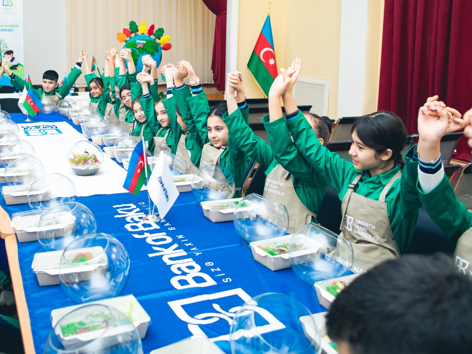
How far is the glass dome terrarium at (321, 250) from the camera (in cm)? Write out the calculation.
Endpoints: (288, 253), (353, 253)
Actual span ≈ 20.5 cm
Span in pixels = 353 − 288 = 65 px
Focal length ≈ 490 px
Depth = focal length × actual span ÷ span in pixels = 490 × 20.5 ÷ 65 = 154.5 cm
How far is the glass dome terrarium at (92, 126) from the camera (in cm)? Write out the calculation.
Endpoints: (84, 136), (107, 120)
Actual span ≈ 23.4 cm
Span in pixels = √((107 − 84)² + (136 − 120)²) = 28 px
Depth = focal length × actual span ÷ span in pixels = 490 × 23.4 ÷ 28 = 409.5 cm
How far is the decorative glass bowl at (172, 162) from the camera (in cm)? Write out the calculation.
Endpoints: (151, 158), (186, 167)
Actual span ≈ 20.7 cm
Span in pixels = √((186 − 151)² + (167 − 158)²) = 36 px
Depth = focal length × actual span ÷ span in pixels = 490 × 20.7 ÷ 36 = 281.8 cm
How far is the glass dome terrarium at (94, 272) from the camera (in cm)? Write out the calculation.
Endpoints: (59, 267), (129, 267)
Actual span ≈ 20.7 cm
Span in pixels = 129 − 59 = 70 px
Depth = focal length × actual span ÷ span in pixels = 490 × 20.7 ÷ 70 = 144.9 cm
